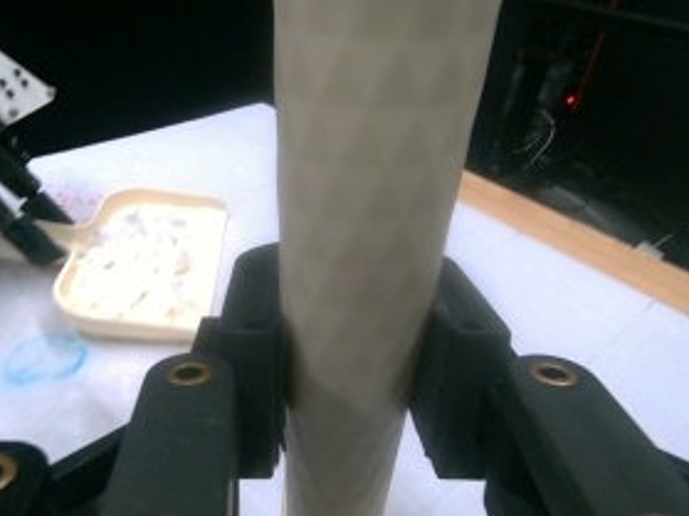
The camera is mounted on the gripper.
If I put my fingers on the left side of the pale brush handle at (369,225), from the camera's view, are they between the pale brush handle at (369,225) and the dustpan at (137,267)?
Yes
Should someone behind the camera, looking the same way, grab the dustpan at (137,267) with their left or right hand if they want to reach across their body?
Right
